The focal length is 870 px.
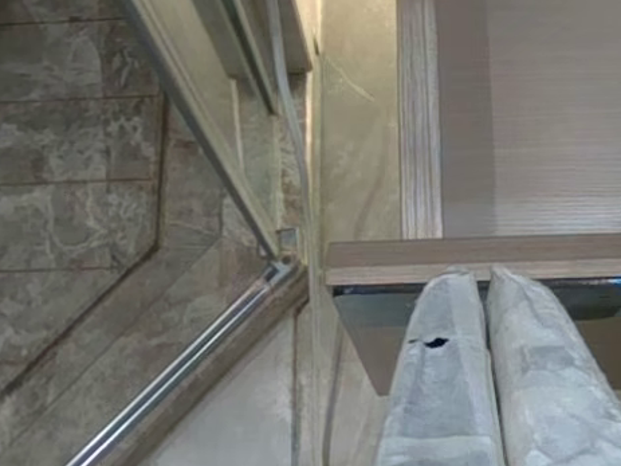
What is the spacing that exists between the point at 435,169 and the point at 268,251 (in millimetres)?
353

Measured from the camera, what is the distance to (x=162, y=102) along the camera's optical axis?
0.816 metres

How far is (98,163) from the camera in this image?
0.797 meters

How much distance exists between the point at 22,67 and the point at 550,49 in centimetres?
52.2

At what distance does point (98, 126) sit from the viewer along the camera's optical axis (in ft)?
2.659

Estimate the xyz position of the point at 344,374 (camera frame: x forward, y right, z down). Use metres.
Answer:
(0.712, 0.028, 0.116)

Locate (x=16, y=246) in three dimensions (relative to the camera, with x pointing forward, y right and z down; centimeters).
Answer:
(77.2, -24.7, 1.4)

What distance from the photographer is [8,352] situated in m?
0.736

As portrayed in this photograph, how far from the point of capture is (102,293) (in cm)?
74.8

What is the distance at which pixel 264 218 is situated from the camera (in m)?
0.679

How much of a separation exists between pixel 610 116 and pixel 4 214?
20.78 inches

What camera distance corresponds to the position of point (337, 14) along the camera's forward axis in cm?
82.7

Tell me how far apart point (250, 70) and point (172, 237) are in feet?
0.552

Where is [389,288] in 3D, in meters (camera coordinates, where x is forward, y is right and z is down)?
(0.254, 0.023, 0.016)

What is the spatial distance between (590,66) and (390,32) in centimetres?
34.2

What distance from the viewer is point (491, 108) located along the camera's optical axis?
496 millimetres

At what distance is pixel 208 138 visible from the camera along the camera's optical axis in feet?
1.599
